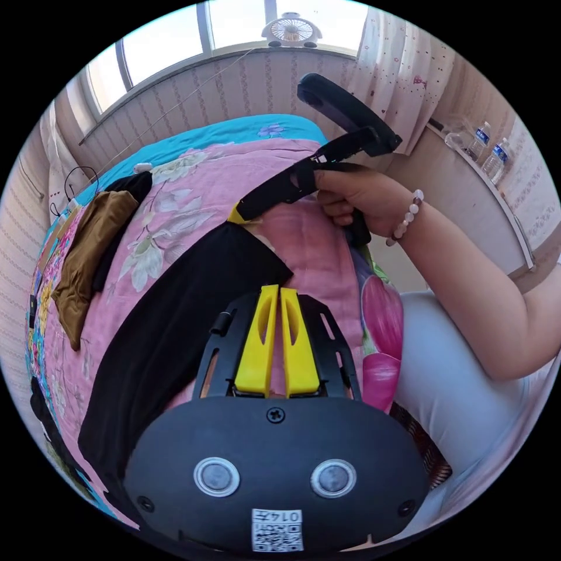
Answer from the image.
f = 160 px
- closest to lens, pixel [160, 367] or pixel [287, 213]: pixel [160, 367]
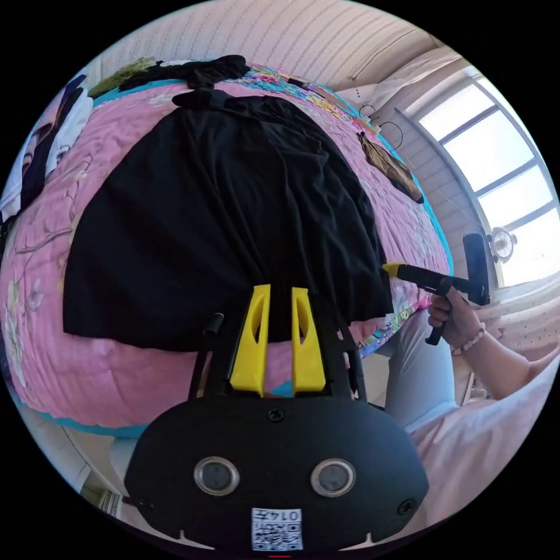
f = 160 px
- closest to lens, pixel [368, 331] or pixel [421, 328]: pixel [368, 331]
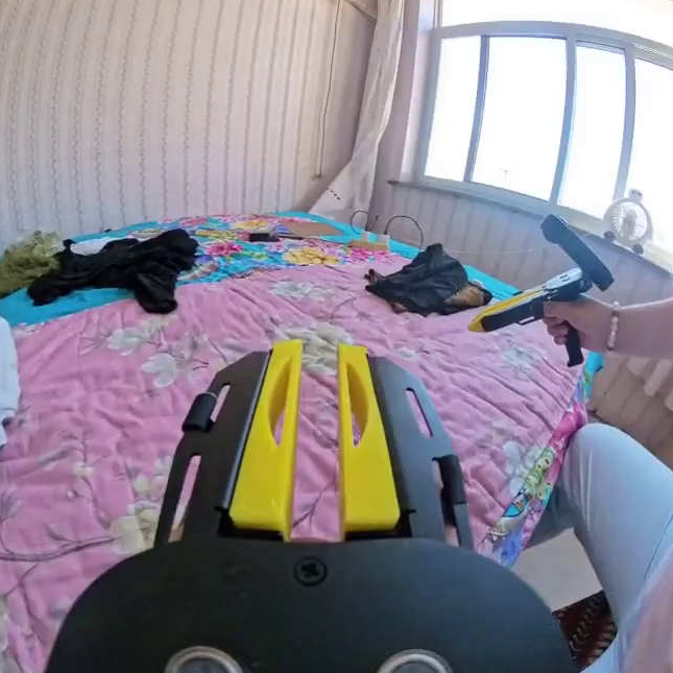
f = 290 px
- closest to lens, pixel [304, 226] or pixel [200, 368]: pixel [200, 368]
